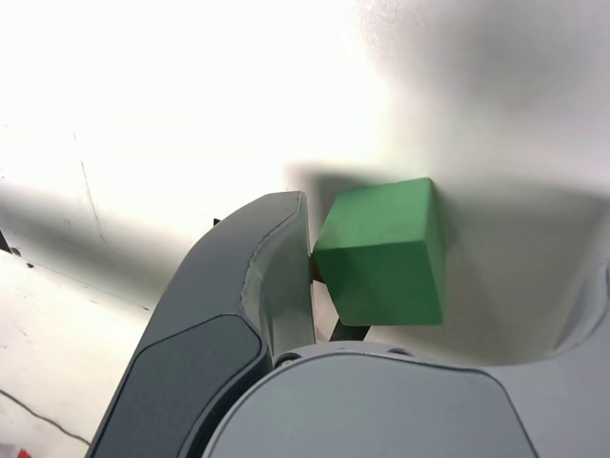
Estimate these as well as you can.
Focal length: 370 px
Operator: Does the camera see the spot at pixel (310, 55) from a shorter distance than the spot at pixel (237, 196)? Return a boolean.
Robot: true
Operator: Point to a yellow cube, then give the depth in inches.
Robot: I can't see the yellow cube here.
Operator: Could you estimate how far the green cube is from the camera?
Robot: About 4.7 inches from the camera.
Operator: What is the depth separation between the spot at pixel (606, 110) and the spot at pixel (82, 303), the farther of the two?
Robot: The spot at pixel (82, 303) sits 7.3 inches further back.
